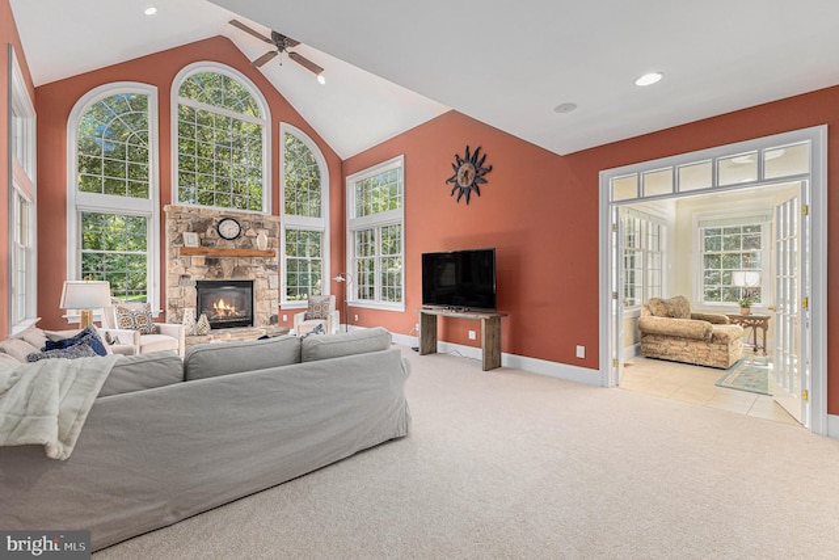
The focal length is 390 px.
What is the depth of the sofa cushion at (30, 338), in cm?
266.4
